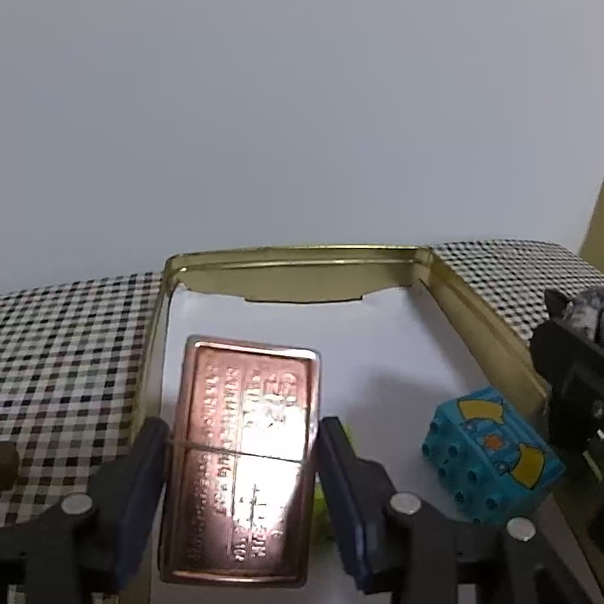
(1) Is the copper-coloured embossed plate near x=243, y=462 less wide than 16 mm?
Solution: No.
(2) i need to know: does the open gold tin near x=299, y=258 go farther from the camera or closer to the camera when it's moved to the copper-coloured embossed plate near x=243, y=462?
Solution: Closer.
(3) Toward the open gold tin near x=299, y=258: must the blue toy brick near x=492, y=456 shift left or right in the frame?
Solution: Left.
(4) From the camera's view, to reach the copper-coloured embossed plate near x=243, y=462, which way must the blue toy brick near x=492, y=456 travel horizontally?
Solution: Left.
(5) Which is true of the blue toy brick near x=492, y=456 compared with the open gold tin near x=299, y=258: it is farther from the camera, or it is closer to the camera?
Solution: Closer.
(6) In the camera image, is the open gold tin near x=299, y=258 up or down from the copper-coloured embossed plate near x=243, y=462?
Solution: Up.
